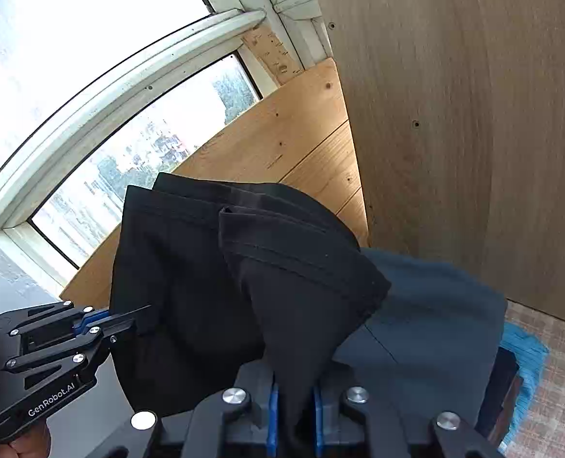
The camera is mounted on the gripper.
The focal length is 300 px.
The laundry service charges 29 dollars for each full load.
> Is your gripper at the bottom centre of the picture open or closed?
It is closed on a piece of black fabric.
> What's the spatial distance between the turquoise cloth @ <530, 363> and the surface at <71, 114>? Tell me briefly.
They're about 535 mm apart.
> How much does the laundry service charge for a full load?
It charges 29 dollars for a full load.
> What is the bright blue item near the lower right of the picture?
It is a piece of turquoise cloth.
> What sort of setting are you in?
I am indoors, in a space with wooden panels and a window.
